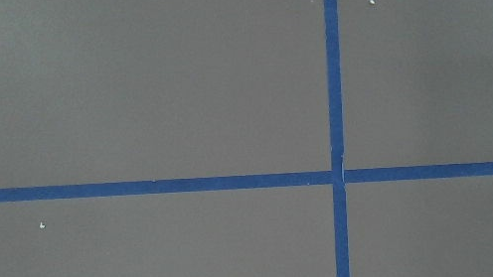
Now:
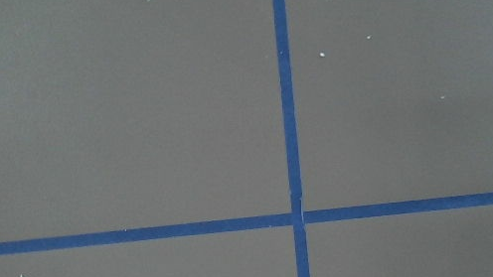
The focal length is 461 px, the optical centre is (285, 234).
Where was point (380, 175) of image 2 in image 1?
[428, 134]
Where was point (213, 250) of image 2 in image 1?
[246, 206]
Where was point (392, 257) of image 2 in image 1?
[435, 223]
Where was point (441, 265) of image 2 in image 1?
[487, 234]
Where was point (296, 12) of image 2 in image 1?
out of view
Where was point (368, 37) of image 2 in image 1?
out of view
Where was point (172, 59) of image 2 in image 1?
out of view
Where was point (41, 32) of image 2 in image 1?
out of view
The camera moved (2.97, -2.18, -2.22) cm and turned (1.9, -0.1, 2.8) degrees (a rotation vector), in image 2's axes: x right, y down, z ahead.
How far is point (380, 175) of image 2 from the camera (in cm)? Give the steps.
In image 1: (428, 134)
Lens distortion: small
Corrected for the turn = (428, 134) rotated by (-1.9, 0.1, -2.8) degrees = (423, 143)
Parallax in x = 423 - 380 = 43 px
Pixels from centre = 423 - 285 = 138 px
Depth = (focal length × move right - pixels from centre × move ahead) / parallax = (461 × 2.97 - 138 × (-2.22)) / 43 = (1369.17 - (-306.36)) / 43 = 1675.53 / 43 = 39.0 cm
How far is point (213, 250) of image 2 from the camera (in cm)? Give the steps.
In image 1: (246, 206)
Lens distortion: small
Corrected for the turn = (246, 206) rotated by (-1.9, 0.1, -2.8) degrees = (246, 223)
Parallax in x = 246 - 213 = 33 px
Pixels from centre = 246 - 285 = -39 px
Depth = (focal length × move right - pixels from centre × move ahead) / parallax = (461 × 2.97 - (-39) × (-2.22)) / 33 = (1369.17 - 86.58) / 33 = 1282.59 / 33 = 38.9 cm
